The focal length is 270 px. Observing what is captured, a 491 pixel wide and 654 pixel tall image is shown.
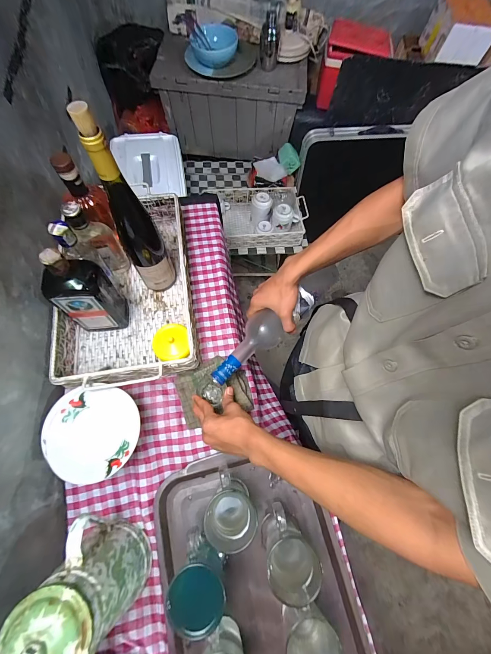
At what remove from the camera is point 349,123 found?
42.75 inches

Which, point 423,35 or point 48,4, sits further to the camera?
point 423,35

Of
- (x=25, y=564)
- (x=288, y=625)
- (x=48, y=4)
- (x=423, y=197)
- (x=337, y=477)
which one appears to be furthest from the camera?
(x=48, y=4)

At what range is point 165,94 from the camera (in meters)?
1.005

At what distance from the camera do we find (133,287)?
627mm

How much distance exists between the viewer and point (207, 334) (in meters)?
0.593

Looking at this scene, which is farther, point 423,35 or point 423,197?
point 423,35

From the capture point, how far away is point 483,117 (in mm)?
250

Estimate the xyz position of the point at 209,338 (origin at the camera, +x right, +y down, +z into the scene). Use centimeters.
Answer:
(-7.7, 2.5, 59.1)

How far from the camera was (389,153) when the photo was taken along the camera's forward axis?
111.7 centimetres

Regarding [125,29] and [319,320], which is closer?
[319,320]

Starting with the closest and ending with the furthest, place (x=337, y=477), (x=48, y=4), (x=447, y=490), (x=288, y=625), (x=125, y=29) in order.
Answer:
1. (x=447, y=490)
2. (x=337, y=477)
3. (x=288, y=625)
4. (x=48, y=4)
5. (x=125, y=29)

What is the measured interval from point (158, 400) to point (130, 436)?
97 mm

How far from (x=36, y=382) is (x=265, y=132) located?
1263mm

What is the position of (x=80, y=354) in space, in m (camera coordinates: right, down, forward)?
(-0.342, 0.057, 0.567)

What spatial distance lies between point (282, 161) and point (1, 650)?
1423 millimetres

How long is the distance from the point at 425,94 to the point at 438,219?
1176 mm

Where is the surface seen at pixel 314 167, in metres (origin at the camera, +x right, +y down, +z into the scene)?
(0.289, -0.667, 1.145)

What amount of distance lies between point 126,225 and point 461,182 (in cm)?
47.2

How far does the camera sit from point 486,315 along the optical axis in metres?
0.213

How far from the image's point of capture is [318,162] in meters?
1.128

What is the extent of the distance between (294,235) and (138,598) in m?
1.070

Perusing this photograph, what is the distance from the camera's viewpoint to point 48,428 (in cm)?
45.1
